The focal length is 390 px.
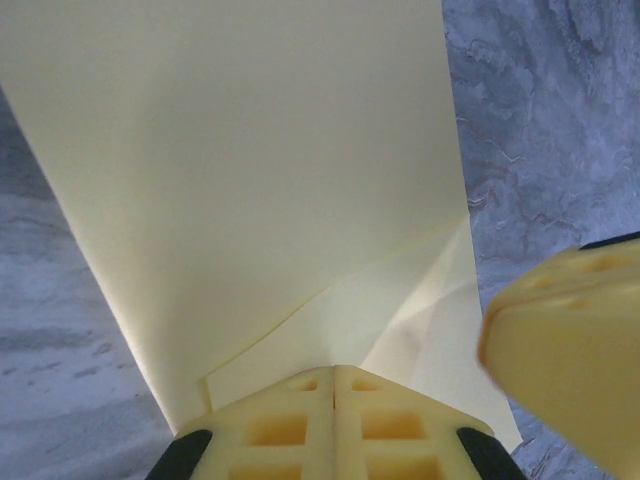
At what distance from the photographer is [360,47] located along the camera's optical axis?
86 millimetres

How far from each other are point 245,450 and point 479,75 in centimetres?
11.3

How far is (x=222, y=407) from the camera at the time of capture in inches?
2.83

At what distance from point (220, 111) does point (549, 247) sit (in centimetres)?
14.5

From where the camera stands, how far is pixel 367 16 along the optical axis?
0.086 meters

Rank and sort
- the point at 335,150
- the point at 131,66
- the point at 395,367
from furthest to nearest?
the point at 395,367
the point at 335,150
the point at 131,66

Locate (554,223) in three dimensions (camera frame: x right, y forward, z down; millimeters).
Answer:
(94, 160, -7)

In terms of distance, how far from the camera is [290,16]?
7.5 centimetres

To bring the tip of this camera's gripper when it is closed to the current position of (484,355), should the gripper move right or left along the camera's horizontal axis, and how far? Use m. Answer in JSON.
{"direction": "right", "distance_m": 0.030}

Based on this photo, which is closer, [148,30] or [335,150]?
[148,30]

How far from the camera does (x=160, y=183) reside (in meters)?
0.065

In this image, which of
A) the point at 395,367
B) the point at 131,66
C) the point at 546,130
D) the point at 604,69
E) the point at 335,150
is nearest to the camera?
the point at 131,66

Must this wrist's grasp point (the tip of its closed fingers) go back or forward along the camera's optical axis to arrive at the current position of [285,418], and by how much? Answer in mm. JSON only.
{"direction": "back", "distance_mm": 21}

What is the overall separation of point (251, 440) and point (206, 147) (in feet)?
0.168

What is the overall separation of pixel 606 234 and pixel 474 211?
0.408 feet

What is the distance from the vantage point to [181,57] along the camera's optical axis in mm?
64

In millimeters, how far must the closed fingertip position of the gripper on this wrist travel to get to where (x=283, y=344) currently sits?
18

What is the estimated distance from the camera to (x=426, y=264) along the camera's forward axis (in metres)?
0.111

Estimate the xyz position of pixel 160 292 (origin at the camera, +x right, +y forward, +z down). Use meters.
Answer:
(-0.028, 0.067, 0.009)

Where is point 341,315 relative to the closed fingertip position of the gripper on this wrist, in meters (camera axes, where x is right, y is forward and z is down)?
(0.003, 0.001, -0.017)

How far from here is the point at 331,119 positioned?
0.084 m

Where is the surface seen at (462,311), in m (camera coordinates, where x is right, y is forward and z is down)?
(0.044, 0.125, 0.023)

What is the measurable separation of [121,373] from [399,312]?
0.223ft

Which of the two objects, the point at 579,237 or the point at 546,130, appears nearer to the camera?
the point at 546,130

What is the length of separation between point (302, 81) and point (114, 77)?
3.5cm

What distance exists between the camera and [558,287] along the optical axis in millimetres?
78

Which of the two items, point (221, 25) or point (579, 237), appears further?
point (579, 237)
